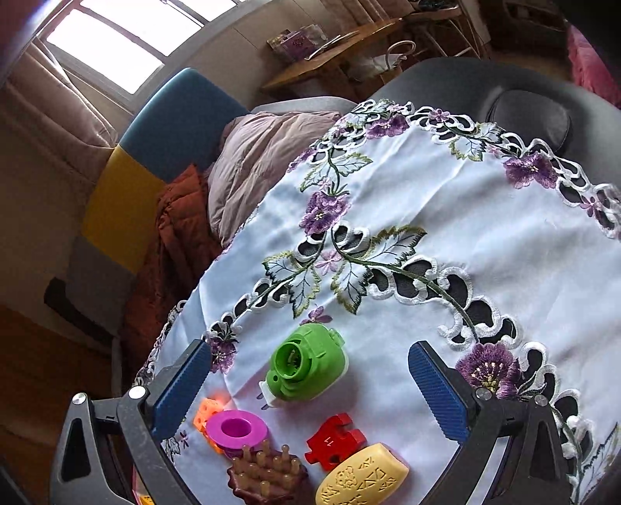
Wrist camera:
Camera-to-point (208, 463) range in inches? Roughly is fine. -> The distance between the camera and point (208, 463) comes out to 8 in.
How far away does point (213, 87) sit from the point where this was shot in inches? Roughly is fine. -> Measured from the camera, point (213, 87) is 23 in away.
How far does the camera sit from point (371, 396) in inches? Roughly is fine. -> From the viewpoint of this photo, point (371, 396) is 6 in away.
